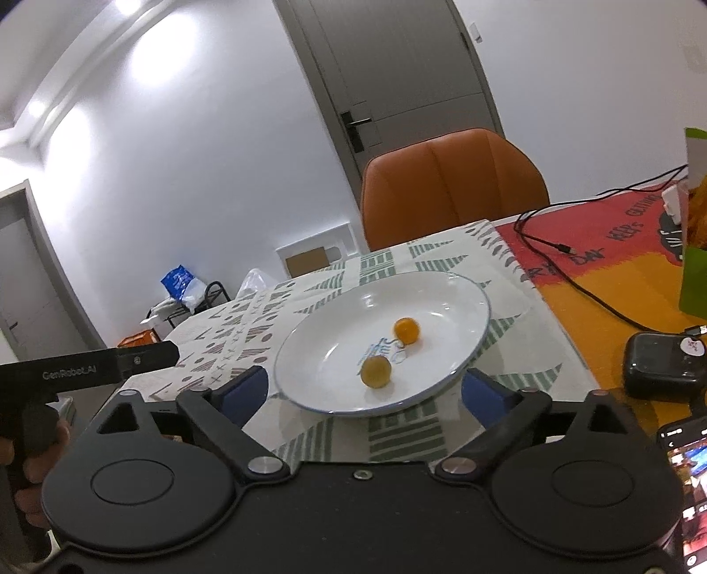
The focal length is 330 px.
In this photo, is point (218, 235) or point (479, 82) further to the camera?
point (218, 235)

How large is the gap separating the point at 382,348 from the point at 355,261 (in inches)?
11.32

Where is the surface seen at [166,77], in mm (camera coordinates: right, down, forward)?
(-1200, -1302, 1419)

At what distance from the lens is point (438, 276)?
1.130ft

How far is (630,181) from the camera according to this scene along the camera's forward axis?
0.656m

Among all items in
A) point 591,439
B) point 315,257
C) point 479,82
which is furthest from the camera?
point 315,257

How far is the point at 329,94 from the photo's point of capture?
149.5 cm

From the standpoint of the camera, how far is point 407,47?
1354mm

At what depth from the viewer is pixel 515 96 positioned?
1177 millimetres

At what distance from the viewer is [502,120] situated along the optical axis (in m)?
1.456

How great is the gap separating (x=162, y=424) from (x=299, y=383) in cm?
22.0

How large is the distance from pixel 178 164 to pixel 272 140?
63.6 cm

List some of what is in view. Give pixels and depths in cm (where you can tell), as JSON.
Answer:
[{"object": "small orange fruit", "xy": [407, 330], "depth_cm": 31.5}, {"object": "lit phone", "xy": [689, 477]}, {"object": "white plate", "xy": [451, 305], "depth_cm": 32.0}, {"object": "duller yellow fruit", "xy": [376, 372], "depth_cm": 27.1}]

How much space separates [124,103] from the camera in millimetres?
1468

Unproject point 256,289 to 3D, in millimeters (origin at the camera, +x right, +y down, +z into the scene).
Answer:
(-599, -14, 1772)

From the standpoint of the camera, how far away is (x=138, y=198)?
5.783 ft

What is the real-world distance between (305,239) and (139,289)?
140.7 centimetres

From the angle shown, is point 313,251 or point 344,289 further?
point 313,251
